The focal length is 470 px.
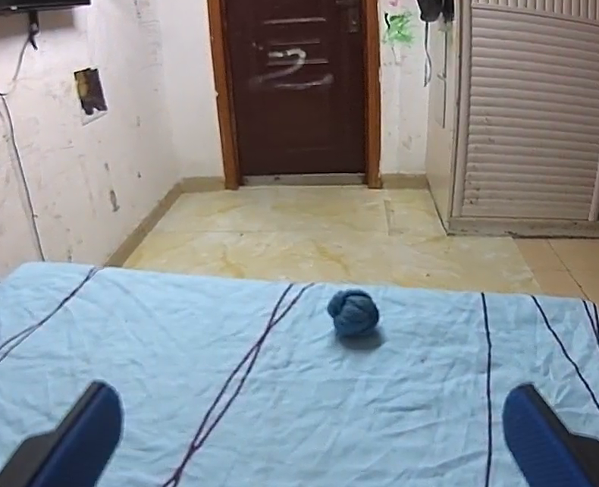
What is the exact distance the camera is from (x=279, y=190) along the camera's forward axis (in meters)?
2.639

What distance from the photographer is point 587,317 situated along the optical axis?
1.074 feet

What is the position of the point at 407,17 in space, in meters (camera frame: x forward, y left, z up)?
(2.176, -0.550, 1.177)

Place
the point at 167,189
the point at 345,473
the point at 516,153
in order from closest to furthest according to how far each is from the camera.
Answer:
1. the point at 345,473
2. the point at 516,153
3. the point at 167,189

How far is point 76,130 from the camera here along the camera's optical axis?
1.617 meters

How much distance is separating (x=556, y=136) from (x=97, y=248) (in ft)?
6.593

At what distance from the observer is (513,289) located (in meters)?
1.650

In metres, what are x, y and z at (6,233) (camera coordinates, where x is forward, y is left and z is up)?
(1.229, 0.896, 0.040)

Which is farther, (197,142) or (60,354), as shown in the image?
(197,142)

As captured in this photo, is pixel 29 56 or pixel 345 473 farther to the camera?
pixel 29 56

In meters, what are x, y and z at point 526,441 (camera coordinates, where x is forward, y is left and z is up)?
(0.093, -0.053, -0.046)

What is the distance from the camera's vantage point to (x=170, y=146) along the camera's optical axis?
258.6 centimetres

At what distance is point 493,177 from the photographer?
75.57 inches

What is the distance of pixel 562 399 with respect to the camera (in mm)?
254

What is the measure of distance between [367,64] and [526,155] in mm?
967

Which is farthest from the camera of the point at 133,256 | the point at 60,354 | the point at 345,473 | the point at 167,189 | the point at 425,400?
the point at 167,189

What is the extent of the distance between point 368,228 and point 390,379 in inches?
74.77

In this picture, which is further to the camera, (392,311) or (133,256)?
(133,256)

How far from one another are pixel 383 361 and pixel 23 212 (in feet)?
4.565

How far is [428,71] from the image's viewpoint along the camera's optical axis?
2198 millimetres

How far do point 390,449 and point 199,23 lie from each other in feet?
8.233

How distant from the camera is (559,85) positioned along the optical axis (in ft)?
5.530

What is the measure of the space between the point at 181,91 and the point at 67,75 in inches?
39.74
